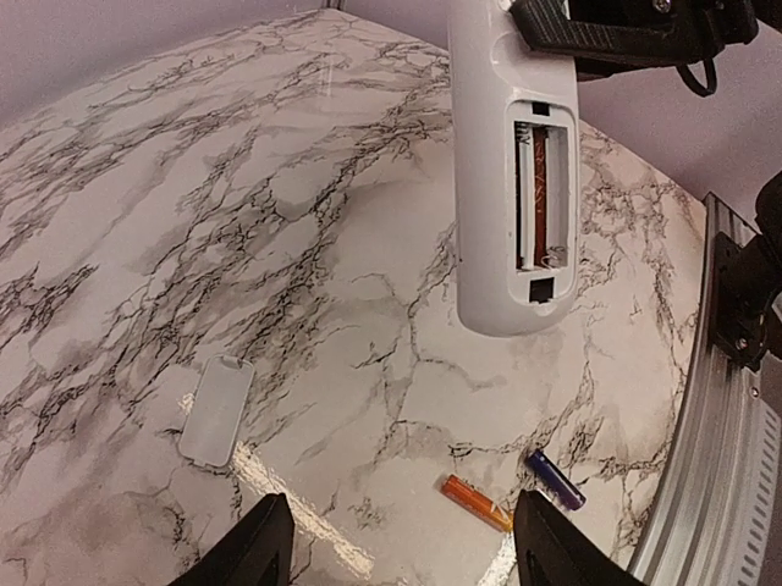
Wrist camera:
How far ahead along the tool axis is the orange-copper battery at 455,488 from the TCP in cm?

7.3 centimeters

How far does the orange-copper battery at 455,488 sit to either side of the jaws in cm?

right: 2.7 centimeters

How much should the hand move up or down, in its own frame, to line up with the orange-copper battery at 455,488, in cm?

down: 7.7 centimeters

